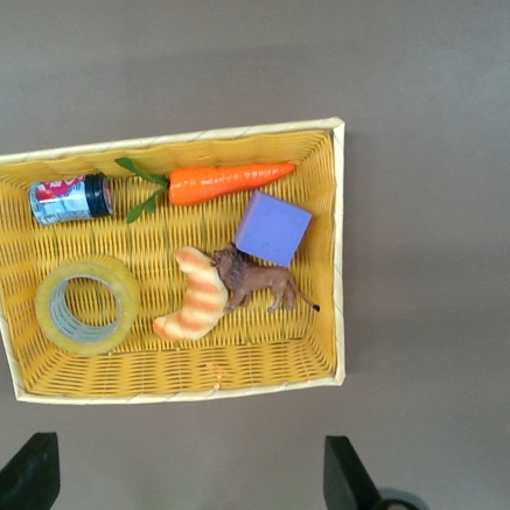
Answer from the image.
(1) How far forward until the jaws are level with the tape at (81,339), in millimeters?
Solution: approx. 359 mm
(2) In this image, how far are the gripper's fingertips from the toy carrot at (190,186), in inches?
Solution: approx. 14.2 in
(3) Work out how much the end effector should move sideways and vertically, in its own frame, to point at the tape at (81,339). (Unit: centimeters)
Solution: left 15.4 cm / down 4.8 cm
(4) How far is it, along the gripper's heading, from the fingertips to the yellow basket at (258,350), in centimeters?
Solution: approx. 38.8 cm
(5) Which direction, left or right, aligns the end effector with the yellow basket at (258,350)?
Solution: right
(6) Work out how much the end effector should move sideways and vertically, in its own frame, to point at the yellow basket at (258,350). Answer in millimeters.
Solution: right 55 mm / down 70 mm
